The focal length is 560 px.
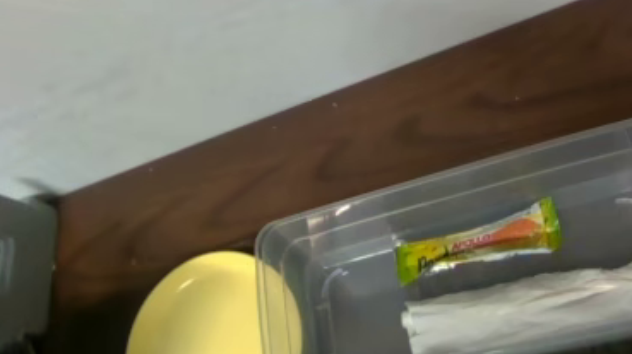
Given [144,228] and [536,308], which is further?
[144,228]

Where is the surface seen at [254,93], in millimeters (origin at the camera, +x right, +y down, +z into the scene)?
(-66, -90, 599)

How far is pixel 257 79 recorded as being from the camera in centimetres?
58.2

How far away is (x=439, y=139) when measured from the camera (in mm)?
542

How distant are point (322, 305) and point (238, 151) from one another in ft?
0.708

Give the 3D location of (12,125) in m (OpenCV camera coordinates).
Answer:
(-0.324, -0.055, 0.586)

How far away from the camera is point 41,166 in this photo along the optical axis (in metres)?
0.652

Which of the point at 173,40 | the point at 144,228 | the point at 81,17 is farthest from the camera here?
the point at 144,228

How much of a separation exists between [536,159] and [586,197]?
63mm

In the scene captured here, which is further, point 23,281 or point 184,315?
point 23,281

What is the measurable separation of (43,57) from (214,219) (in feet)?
0.759

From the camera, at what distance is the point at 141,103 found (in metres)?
0.586

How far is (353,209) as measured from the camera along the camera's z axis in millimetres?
453

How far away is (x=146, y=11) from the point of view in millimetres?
491

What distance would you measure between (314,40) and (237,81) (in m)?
0.093

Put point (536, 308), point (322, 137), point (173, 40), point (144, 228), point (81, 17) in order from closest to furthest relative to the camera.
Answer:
point (536, 308) < point (81, 17) < point (173, 40) < point (322, 137) < point (144, 228)

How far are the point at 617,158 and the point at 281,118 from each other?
0.343 meters

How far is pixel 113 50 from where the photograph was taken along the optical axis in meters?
0.521

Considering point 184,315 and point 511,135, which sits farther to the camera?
point 184,315

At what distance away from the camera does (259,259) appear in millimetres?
437

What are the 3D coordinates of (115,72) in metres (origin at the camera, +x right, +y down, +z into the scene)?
(-0.198, -0.103, 0.546)

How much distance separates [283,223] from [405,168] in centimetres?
15.4

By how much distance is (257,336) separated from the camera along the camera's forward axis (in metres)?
0.518
